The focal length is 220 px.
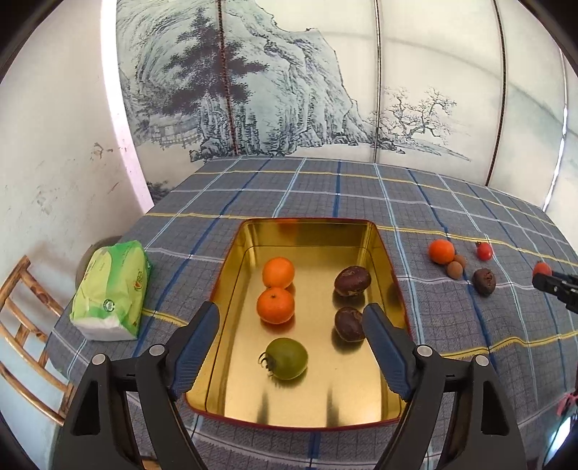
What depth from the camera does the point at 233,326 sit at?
0.732ft

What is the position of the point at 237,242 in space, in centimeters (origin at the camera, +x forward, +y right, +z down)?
(26.7, -6.4, -0.3)

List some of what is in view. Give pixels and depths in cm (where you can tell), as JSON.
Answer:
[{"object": "small red tomato", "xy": [484, 251]}, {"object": "dark fruit", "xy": [484, 282]}, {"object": "gold tin", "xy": [311, 231], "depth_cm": 29.9}]

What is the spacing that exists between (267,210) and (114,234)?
85.3cm

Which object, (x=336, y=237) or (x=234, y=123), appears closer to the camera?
(x=336, y=237)

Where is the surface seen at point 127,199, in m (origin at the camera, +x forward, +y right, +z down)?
(0.839, -0.775, -0.219)

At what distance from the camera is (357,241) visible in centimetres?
30.0

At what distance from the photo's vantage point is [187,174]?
0.820 m

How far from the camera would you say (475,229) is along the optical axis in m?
0.336

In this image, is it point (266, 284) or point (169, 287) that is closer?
point (266, 284)

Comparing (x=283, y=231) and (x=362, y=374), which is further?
(x=283, y=231)

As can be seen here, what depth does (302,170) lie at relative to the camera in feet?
1.811

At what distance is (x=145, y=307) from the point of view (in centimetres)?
24.2

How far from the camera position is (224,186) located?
502 millimetres

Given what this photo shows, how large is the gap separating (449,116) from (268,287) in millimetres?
789

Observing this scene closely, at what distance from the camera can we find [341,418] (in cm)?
14.5

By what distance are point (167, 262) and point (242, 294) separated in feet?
0.471

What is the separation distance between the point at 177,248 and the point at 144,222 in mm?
160
